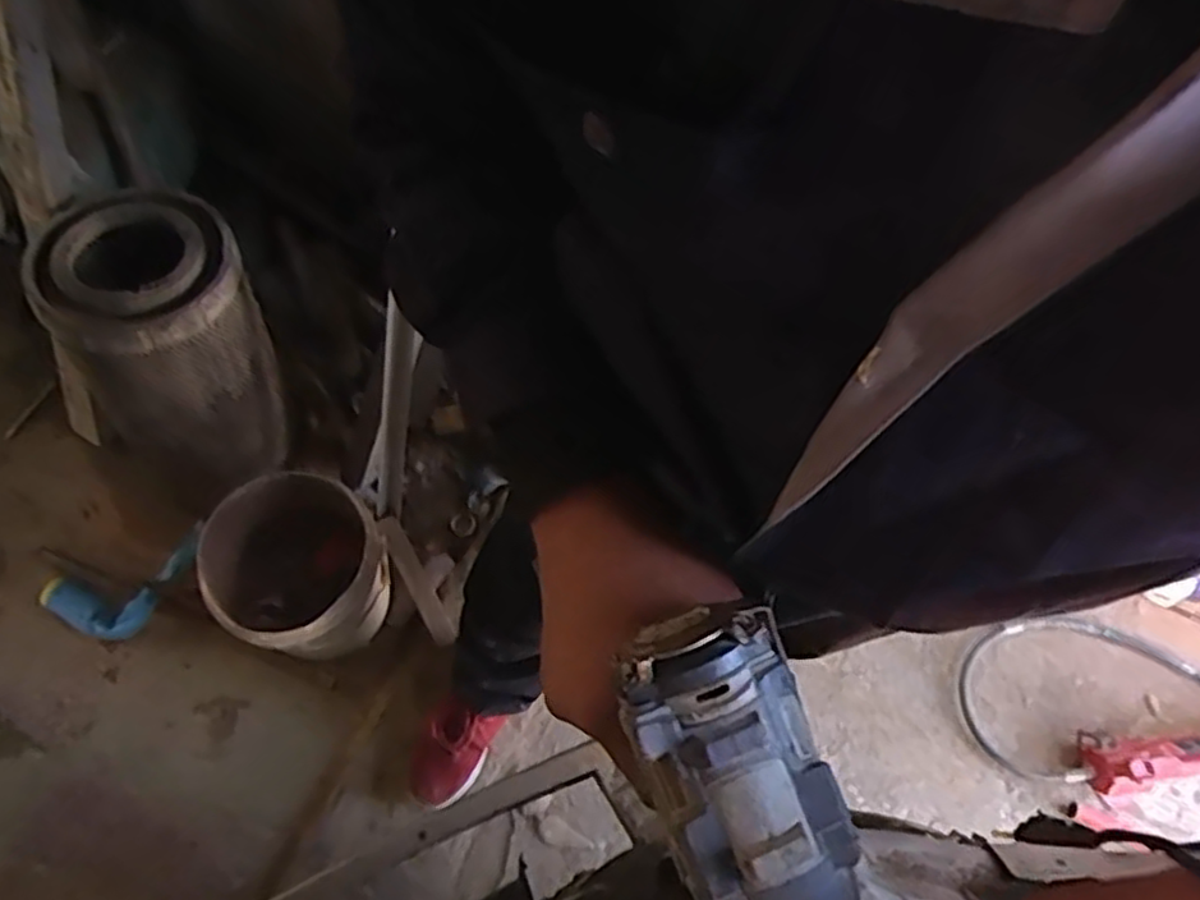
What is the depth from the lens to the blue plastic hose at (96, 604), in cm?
142.3
